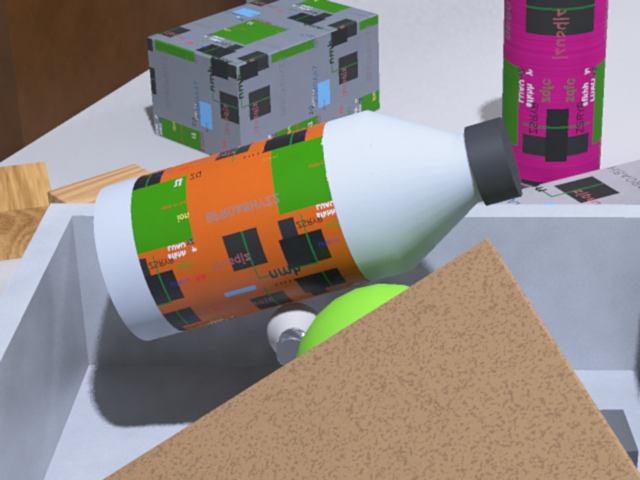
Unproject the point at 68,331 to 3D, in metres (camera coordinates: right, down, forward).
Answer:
(-0.103, 0.038, 0.649)

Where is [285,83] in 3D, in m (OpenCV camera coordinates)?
(-0.019, -0.088, 0.883)

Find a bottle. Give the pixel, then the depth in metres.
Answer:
[291, 217], 0.560 metres

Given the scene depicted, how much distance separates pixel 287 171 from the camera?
564 mm

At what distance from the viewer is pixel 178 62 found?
2.908ft

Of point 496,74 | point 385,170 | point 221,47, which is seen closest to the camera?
point 385,170

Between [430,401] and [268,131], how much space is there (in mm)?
507

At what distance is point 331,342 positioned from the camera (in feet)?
1.382

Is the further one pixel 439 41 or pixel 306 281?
pixel 439 41

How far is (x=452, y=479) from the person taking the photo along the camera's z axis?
1.223 ft

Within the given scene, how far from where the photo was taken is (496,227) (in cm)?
64.2

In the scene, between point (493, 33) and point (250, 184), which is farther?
point (493, 33)

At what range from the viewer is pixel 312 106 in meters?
0.905

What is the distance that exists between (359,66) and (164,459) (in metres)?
0.531

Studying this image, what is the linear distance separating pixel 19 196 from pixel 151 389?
169 mm

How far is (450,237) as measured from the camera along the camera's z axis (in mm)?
646

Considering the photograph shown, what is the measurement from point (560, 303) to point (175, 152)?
31.5cm

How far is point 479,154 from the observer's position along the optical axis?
1.839 feet
